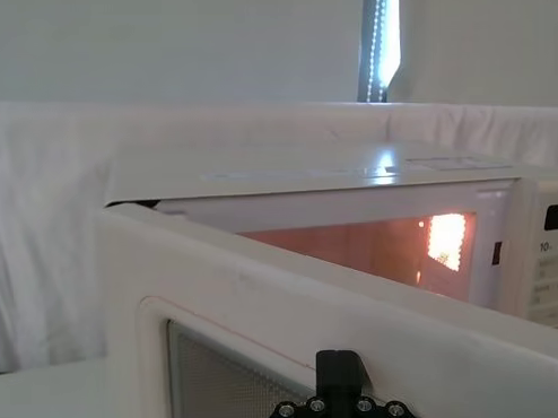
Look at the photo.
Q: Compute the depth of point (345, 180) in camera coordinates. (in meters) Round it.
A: The z-distance from the camera to point (345, 180) is 0.36 m.
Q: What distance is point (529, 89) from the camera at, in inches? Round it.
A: Point (529, 89) has a depth from the camera of 39 in.
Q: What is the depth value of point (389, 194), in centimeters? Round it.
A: Point (389, 194) is at a depth of 35 cm.
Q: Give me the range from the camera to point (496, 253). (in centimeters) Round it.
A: The camera is separated from point (496, 253) by 40 cm.
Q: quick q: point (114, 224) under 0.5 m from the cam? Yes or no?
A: yes
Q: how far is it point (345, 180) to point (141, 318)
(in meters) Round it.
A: From point (345, 180) to point (141, 318) it is 0.18 m.
